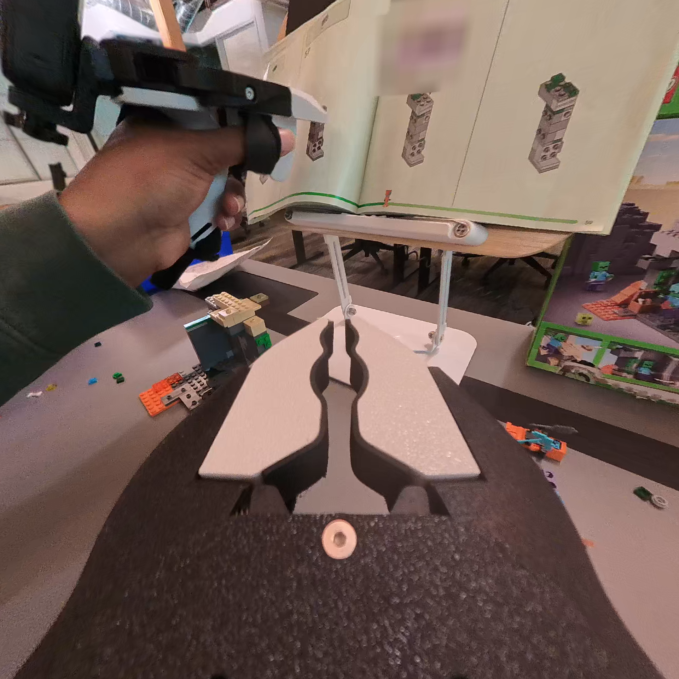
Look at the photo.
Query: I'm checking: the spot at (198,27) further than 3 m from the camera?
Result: yes
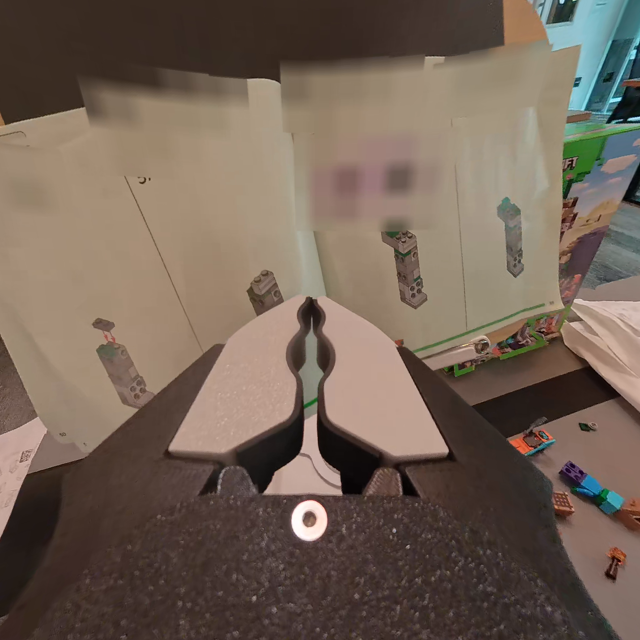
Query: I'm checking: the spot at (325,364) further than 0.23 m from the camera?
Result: no
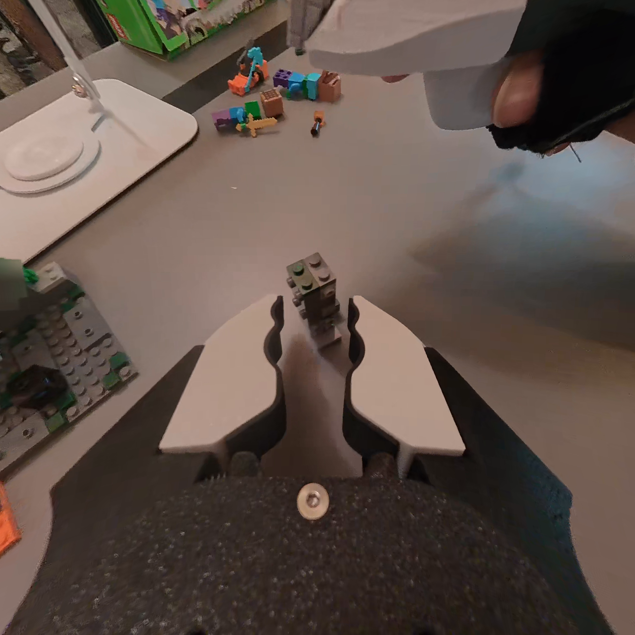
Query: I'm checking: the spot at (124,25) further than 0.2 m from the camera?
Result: yes
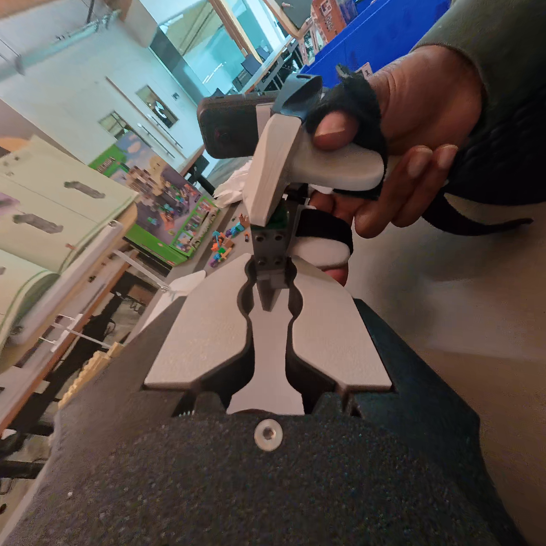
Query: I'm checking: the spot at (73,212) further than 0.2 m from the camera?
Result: yes
